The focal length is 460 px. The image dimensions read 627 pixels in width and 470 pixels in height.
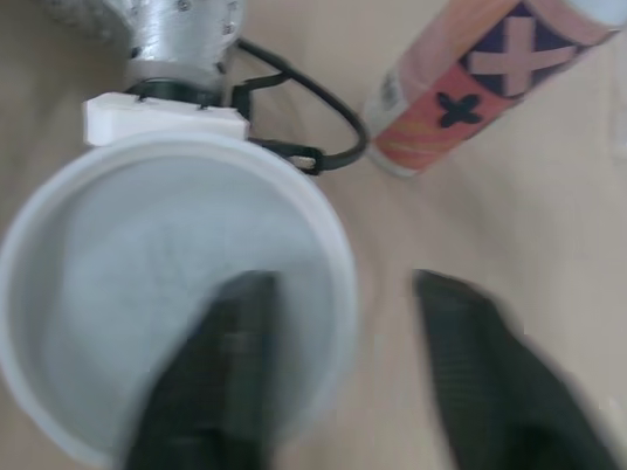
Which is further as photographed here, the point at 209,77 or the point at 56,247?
the point at 209,77

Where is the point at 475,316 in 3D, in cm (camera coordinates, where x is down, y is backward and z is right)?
(1.4, -7.7, 2.7)

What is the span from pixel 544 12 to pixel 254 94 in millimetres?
159

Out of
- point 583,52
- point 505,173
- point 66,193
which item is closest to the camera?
point 66,193

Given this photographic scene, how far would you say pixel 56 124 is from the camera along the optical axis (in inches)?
9.12

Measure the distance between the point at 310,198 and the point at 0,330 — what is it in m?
0.062

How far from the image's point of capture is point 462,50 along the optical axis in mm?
220

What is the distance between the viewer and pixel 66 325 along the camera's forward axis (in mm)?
89

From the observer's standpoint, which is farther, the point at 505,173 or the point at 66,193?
the point at 505,173

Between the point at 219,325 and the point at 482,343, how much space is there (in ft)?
0.139

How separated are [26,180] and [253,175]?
17.9cm

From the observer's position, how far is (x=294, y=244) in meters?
0.096

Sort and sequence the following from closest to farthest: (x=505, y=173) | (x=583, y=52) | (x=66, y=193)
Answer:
(x=66, y=193)
(x=583, y=52)
(x=505, y=173)

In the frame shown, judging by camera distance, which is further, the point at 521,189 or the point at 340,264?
the point at 521,189

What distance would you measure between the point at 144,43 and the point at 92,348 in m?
0.151

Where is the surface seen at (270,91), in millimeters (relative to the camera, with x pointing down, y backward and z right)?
(-89, -287, -27)

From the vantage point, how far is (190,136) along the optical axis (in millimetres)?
85

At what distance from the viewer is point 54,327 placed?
0.285 feet

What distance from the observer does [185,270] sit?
0.098 metres

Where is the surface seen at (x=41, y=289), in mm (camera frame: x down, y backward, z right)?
(10, -85, -51)

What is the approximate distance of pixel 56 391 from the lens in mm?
83

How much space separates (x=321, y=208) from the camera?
92 mm

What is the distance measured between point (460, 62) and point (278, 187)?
17.1cm
